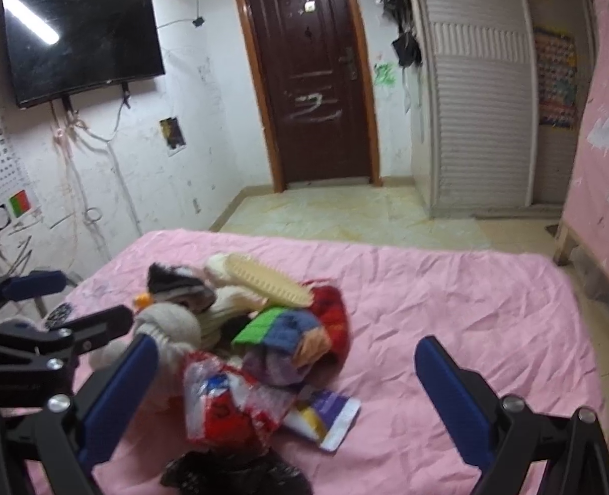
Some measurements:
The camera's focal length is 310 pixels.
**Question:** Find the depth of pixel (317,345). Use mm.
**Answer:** 198 millimetres or so.

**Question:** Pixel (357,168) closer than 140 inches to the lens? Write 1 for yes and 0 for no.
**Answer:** 1

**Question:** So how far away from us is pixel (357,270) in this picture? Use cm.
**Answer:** 30.9 centimetres, roughly.

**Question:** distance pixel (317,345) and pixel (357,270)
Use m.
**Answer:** I'd say 0.127 metres.

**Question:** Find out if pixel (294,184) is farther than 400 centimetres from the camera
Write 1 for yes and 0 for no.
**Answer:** 0

